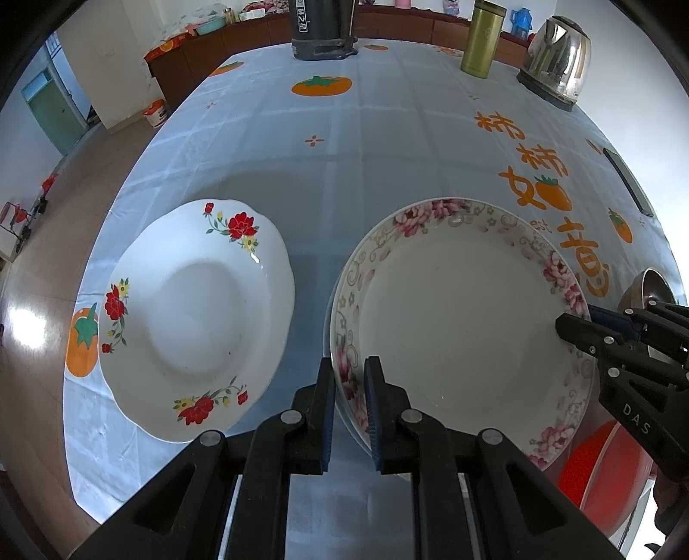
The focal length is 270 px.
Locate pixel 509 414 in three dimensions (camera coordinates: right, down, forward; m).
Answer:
(0.100, 0.073, 0.130)

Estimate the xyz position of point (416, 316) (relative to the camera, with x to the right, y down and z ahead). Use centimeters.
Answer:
(4.0, 1.2, 15.1)

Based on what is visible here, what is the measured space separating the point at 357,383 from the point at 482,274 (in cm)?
10.6

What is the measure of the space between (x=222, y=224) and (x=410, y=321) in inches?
5.93

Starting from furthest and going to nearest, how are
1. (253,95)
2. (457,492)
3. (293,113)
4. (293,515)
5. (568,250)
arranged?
(253,95)
(293,113)
(568,250)
(293,515)
(457,492)

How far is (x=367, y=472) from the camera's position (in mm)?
138

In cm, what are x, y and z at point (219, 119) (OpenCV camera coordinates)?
(-18.0, -25.0, 28.0)

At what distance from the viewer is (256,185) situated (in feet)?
0.73

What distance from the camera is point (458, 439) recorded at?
7.0cm

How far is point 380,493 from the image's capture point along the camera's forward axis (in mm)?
132

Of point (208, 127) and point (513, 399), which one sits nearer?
point (513, 399)

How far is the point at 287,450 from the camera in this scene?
0.218 ft

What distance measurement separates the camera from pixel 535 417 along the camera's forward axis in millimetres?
123

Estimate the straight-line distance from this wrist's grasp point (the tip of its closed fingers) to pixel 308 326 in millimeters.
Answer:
52

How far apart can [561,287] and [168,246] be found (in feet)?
1.00

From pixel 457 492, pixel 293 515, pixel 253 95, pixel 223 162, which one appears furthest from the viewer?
pixel 253 95

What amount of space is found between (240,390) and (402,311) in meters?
0.10

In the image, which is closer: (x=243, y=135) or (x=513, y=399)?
(x=513, y=399)

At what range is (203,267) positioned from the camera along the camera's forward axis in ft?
0.62

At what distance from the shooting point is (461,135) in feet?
0.81

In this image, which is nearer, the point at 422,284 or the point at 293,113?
the point at 422,284

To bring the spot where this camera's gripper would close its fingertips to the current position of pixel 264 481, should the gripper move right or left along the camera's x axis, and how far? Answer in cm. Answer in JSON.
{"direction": "left", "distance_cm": 2.0}

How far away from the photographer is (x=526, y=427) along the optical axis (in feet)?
0.40

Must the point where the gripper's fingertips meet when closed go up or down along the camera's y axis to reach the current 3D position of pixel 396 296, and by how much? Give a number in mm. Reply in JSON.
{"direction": "up", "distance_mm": 35}

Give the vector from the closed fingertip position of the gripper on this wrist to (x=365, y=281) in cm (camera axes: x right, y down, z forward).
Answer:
(1.0, -4.3, 1.5)

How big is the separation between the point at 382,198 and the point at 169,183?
244mm

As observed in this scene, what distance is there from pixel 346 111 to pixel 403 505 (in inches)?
15.20
